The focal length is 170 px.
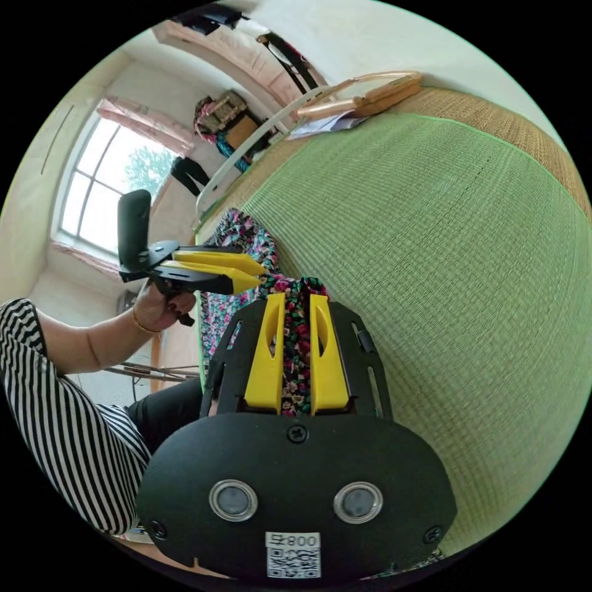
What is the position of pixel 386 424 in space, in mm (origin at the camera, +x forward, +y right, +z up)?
(46, 30, -41)

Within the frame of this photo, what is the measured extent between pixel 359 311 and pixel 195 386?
373mm

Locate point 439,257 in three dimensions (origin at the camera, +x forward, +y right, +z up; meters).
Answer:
(0.142, 0.145, 0.045)

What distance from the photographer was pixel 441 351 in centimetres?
12.1

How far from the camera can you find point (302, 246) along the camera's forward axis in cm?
26.5

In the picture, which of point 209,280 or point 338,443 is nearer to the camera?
point 338,443

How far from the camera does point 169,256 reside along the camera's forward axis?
0.174 m

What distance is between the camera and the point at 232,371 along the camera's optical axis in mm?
68

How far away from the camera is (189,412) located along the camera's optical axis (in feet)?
0.937

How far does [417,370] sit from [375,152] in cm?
35.0

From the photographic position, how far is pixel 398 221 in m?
0.181

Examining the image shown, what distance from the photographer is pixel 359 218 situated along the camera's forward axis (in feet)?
0.708

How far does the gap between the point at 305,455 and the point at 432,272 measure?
184 mm

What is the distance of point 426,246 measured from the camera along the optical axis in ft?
0.504

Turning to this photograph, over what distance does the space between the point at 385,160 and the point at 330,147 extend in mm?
173

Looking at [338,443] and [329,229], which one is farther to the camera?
[329,229]

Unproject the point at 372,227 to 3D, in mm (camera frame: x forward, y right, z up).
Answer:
(200, 95, 94)

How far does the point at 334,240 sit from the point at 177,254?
0.204 meters

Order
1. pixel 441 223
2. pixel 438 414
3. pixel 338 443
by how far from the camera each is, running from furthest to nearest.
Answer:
pixel 441 223, pixel 438 414, pixel 338 443

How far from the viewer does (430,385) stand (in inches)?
4.68

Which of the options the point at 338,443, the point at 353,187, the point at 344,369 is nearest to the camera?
the point at 338,443

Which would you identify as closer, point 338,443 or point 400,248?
point 338,443

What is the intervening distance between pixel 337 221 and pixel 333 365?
0.225 metres
